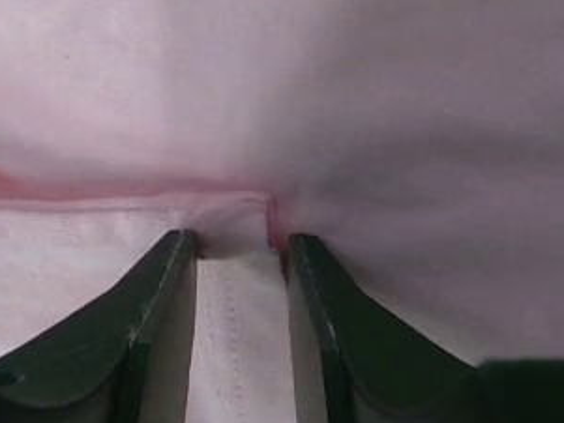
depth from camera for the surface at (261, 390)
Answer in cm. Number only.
17.5
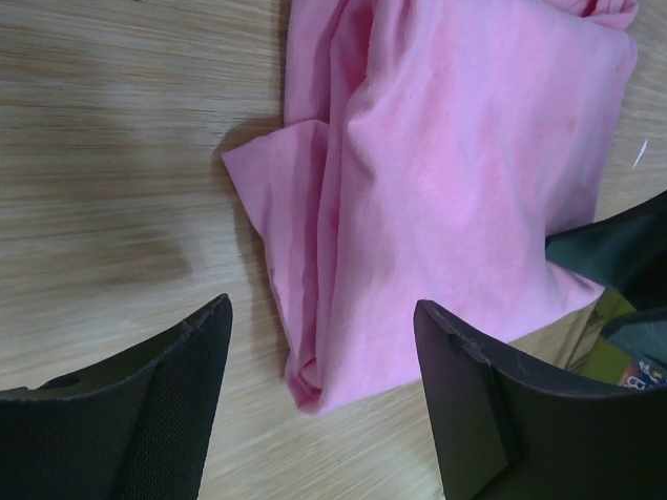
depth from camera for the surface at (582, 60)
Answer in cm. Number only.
21.2
